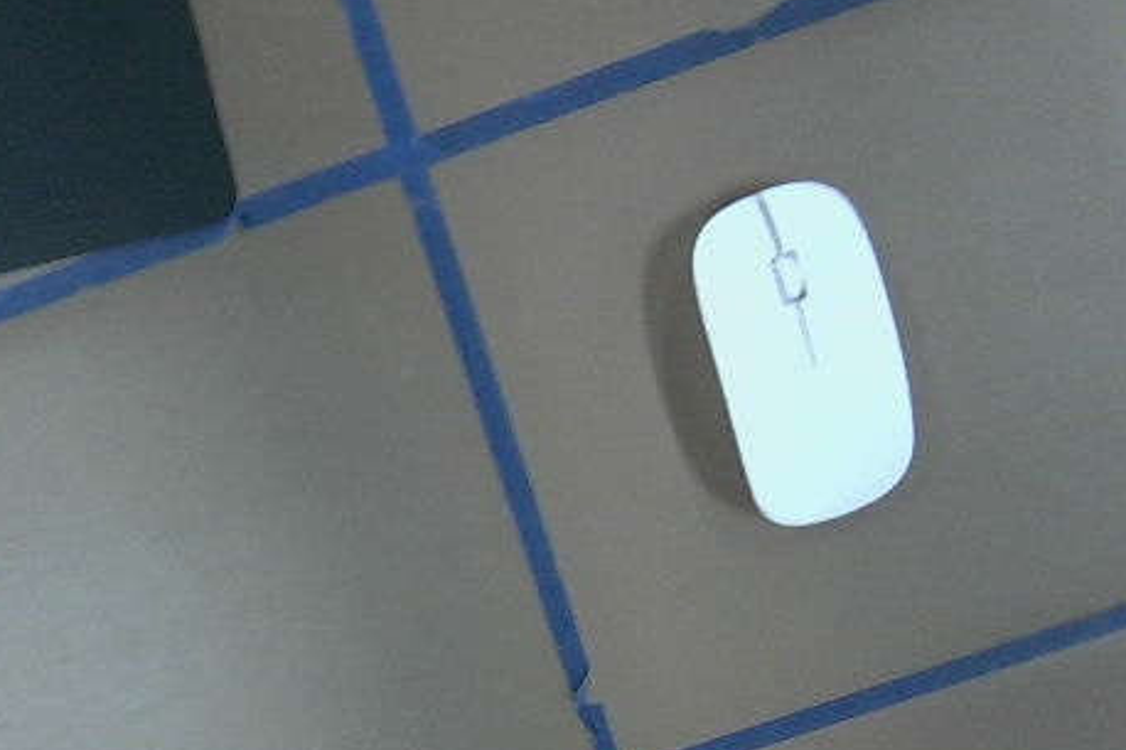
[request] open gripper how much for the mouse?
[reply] 5.9 cm
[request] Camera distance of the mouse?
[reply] 36.4 cm
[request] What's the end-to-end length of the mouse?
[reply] 11.3 cm
